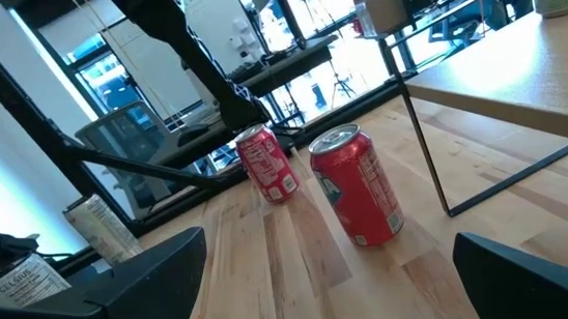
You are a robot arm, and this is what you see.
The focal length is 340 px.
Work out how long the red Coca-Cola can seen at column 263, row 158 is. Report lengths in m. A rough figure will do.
Best guess, 0.13 m.

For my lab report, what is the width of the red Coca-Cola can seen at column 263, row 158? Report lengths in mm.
Approximately 63 mm.

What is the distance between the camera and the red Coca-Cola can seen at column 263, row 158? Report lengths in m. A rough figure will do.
0.53 m.

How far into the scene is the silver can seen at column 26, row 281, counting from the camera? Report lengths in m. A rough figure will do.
The silver can seen at column 26, row 281 sits about 0.36 m away.

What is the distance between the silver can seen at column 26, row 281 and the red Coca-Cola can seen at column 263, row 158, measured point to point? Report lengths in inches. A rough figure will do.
roughly 13 in

